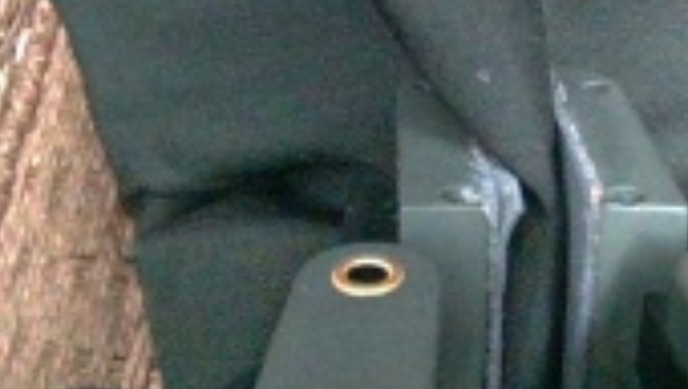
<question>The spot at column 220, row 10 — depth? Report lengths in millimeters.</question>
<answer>The camera is 126 mm from the spot at column 220, row 10.</answer>
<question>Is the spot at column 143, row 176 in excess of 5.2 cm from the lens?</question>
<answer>Yes</answer>
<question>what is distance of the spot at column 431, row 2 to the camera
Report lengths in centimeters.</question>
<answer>Estimated at 9.4 cm.</answer>
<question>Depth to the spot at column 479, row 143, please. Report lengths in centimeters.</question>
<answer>Close to 9.4 cm.</answer>
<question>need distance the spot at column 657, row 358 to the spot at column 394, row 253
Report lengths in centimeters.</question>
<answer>Around 2.6 cm.</answer>
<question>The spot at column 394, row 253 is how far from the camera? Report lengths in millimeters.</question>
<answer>The spot at column 394, row 253 sits about 77 mm away.</answer>
